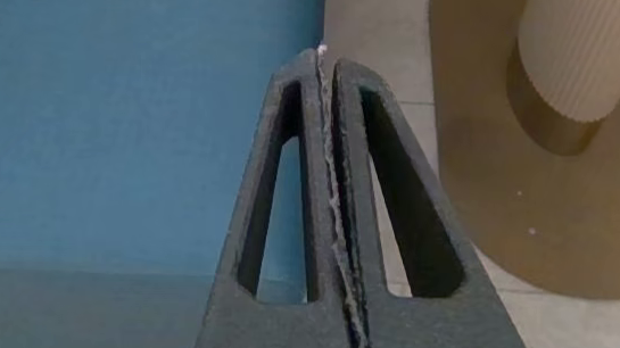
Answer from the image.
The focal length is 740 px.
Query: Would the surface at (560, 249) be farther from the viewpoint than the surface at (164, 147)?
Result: Yes
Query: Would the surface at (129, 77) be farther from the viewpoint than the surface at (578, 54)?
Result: No
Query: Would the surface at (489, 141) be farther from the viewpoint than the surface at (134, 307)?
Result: Yes
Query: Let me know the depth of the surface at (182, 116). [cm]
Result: 61 cm
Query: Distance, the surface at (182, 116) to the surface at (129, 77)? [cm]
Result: 7 cm
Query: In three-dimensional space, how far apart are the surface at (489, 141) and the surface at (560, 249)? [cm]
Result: 20 cm
